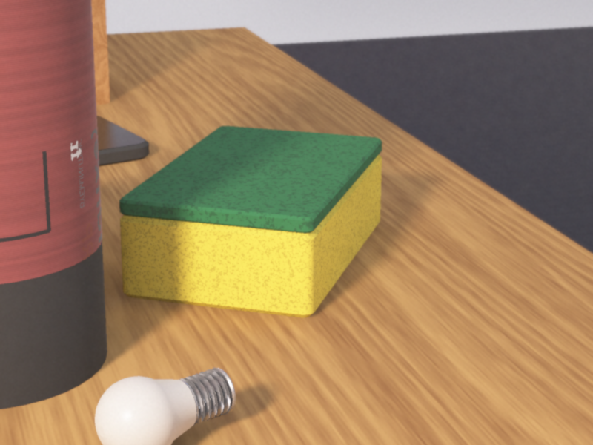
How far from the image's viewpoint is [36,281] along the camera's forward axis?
38.5 centimetres

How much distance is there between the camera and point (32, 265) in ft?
1.254

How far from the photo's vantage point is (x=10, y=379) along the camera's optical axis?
389 mm

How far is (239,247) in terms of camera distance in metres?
0.455

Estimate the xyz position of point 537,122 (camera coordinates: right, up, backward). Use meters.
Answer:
(0.762, 0.317, -4.119)

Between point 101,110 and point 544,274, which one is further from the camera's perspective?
point 101,110

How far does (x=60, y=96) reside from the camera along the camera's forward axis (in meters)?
0.376

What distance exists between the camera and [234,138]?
1.780ft

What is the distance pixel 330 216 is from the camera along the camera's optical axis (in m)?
0.470

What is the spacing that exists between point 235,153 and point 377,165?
0.061 m

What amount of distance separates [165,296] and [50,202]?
97 mm

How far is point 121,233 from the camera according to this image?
18.39 inches

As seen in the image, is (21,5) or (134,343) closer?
(21,5)

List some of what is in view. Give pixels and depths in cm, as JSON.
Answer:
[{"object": "bulb", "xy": [161, 407], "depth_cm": 35.3}]

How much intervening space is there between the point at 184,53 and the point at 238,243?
0.467 m

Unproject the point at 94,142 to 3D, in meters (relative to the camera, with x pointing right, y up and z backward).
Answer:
(-0.062, 0.024, -0.399)

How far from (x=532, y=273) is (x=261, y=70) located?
383 mm

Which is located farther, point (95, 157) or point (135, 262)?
point (135, 262)
